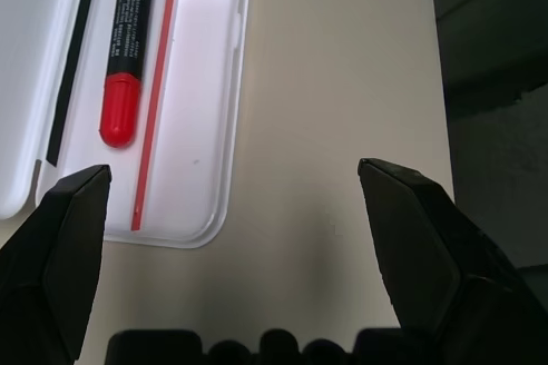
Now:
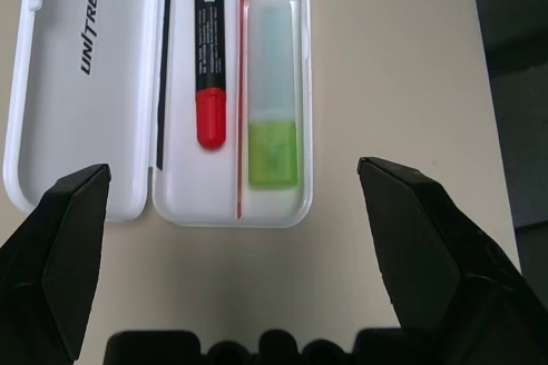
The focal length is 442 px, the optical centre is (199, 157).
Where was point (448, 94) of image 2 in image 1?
[396, 101]
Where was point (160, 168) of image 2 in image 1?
[54, 163]
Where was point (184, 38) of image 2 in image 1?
[104, 18]
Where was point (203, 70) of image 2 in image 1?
[116, 52]
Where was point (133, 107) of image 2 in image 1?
[28, 87]
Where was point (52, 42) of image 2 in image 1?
out of view
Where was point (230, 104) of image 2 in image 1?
[145, 95]
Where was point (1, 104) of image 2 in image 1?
out of view
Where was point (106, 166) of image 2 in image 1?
on the gripper
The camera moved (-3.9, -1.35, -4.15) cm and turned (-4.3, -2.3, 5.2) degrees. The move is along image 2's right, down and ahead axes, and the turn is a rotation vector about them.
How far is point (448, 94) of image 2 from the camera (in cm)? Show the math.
Match in image 1: (396, 101)
Lens distortion: small
Corrected for the turn = (396, 101) rotated by (4.3, 2.3, -5.2) degrees = (413, 46)
Parallax in y = 46 − 94 = -48 px
Pixels from centre = 46 − 157 = -111 px
Depth = (focal length × move down − pixels from centre × move ahead) / parallax = (442 × (-1.35) − (-111) × (-4.15)) / (-48) = (-596.7 − 460.65) / (-48) = -1057.35 / (-48) = 22.0 cm
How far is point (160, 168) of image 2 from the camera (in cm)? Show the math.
Match in image 1: (54, 163)
Lens distortion: small
Corrected for the turn = (54, 163) rotated by (4.3, 2.3, -5.2) degrees = (73, 142)
Parallax in x = 73 − 160 = -87 px
Pixels from centre = 73 − 199 = -126 px
Depth = (focal length × move right − pixels from centre × move ahead) / parallax = (442 × (-3.9) − (-126) × (-4.15)) / (-87) = (-1723.8 − 522.9) / (-87) = -2246.7 / (-87) = 25.8 cm
